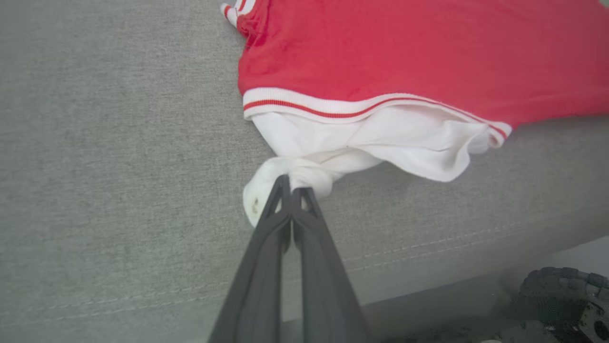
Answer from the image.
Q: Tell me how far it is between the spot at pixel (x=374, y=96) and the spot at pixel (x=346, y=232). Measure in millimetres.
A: 95 millimetres.
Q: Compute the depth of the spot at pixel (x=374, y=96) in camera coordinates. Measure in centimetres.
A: 16.4 centimetres.
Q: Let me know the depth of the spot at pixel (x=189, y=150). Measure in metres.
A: 0.140 metres.
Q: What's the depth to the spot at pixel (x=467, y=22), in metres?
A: 0.202 metres.
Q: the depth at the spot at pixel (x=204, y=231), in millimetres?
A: 132 millimetres.
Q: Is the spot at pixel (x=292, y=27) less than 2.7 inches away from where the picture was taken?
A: Nope.
